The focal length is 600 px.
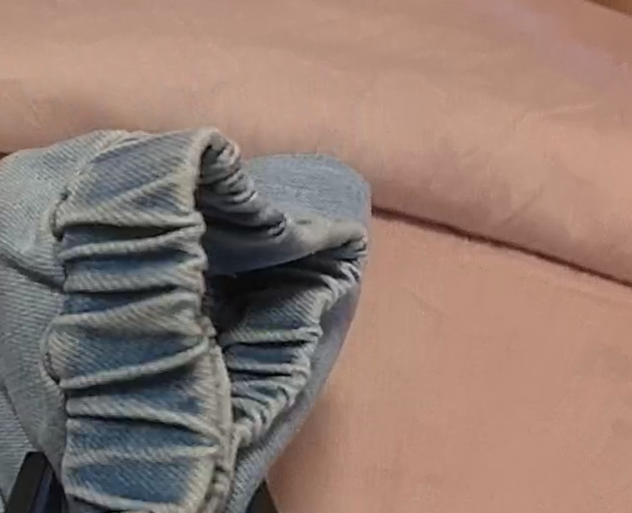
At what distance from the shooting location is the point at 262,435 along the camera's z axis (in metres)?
0.117

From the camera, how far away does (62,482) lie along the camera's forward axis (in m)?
0.102

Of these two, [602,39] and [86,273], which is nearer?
[86,273]

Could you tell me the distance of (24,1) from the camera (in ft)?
1.831

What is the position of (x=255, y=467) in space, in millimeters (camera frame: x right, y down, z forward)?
(-10, 40, 111)

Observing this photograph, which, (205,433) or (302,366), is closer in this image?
(205,433)

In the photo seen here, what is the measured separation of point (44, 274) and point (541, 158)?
354 millimetres

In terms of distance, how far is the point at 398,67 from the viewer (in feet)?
1.501

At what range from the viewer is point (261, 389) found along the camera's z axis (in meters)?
0.124

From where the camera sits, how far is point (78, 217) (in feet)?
0.351

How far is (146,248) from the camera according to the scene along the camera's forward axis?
104 millimetres

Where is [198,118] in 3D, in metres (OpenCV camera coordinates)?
(-0.075, -0.092, 0.395)

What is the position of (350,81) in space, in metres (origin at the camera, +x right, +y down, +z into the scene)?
(0.028, -0.121, 0.415)

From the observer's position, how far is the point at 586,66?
60.6 centimetres

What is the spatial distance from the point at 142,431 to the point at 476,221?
0.335m

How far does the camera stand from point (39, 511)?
0.088 m

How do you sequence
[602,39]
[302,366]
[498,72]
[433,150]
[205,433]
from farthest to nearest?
[602,39], [498,72], [433,150], [302,366], [205,433]

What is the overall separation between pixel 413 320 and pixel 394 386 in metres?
0.052

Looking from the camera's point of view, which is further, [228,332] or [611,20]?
[611,20]

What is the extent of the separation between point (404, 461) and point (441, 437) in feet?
0.082

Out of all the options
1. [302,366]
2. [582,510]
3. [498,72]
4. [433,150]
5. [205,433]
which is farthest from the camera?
[498,72]

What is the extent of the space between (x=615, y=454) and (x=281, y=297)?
0.240 meters

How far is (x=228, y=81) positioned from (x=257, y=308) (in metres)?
0.302
